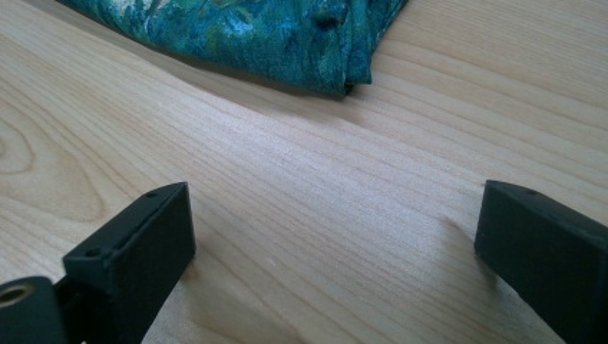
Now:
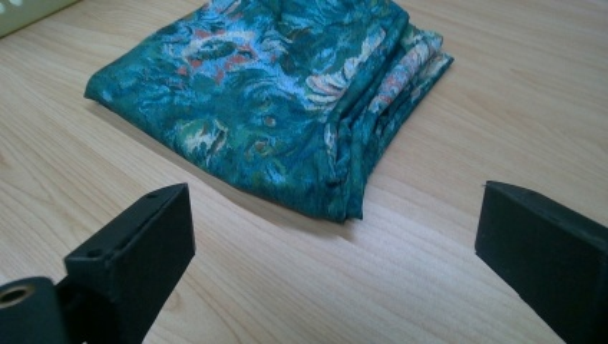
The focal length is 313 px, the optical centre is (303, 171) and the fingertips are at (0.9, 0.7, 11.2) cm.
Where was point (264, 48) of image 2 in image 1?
out of view
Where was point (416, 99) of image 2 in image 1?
out of view
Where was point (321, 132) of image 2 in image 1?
out of view
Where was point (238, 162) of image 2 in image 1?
[190, 24]
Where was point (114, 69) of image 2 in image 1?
out of view
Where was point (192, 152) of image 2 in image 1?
[125, 15]
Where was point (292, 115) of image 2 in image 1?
out of view
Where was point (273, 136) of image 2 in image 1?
out of view
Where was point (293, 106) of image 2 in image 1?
out of view
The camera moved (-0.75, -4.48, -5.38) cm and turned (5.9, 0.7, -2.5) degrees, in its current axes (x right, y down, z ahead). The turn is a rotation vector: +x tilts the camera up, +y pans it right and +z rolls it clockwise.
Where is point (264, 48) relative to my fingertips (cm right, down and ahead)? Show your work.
In image 1: out of view, so can't triangulate
Depth ≈ 24.2 cm
Right of the camera = (x − centre x) × depth / focal length = (264 − 303) × 24.2 / 313 = -3.0 cm
Down from the camera = (y − centre y) × depth / focal length = (48 − 171) × 24.2 / 313 = -9.5 cm
From the fingertips = (right, down, depth) − fingertips = (-3.0, -9.5, 24.2) − (0.9, 0.7, 11.2) = (-3.9, -10.2, 13.0) cm
If I closed now, would that point be between the fingertips? no
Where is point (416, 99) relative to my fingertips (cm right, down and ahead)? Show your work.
In image 1: out of view, so can't triangulate
Depth ≈ 22.9 cm
Right of the camera = (x − centre x) × depth / focal length = (416 − 303) × 22.9 / 313 = 8.3 cm
Down from the camera = (y − centre y) × depth / focal length = (99 − 171) × 22.9 / 313 = -5.3 cm
From the fingertips = (right, down, depth) − fingertips = (8.3, -5.3, 22.9) − (0.9, 0.7, 11.2) = (7.4, -6.0, 11.7) cm
If I closed now, would that point be between the fingertips? no
